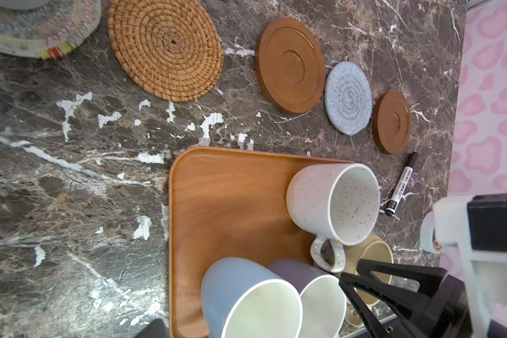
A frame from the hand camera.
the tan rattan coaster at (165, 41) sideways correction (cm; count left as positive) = 11
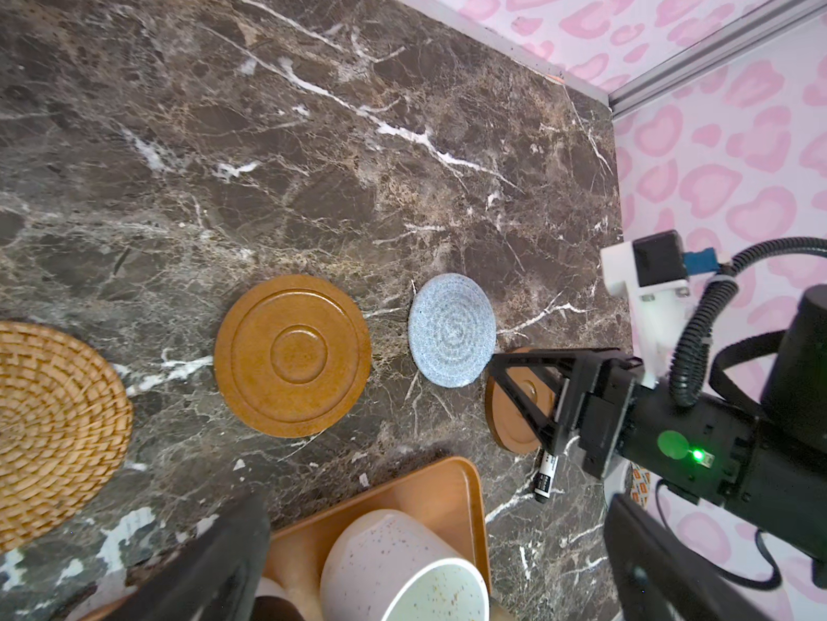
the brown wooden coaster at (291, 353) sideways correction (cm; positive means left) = 10
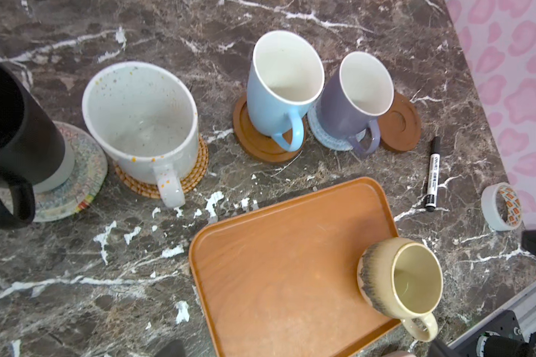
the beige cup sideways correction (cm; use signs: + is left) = -14
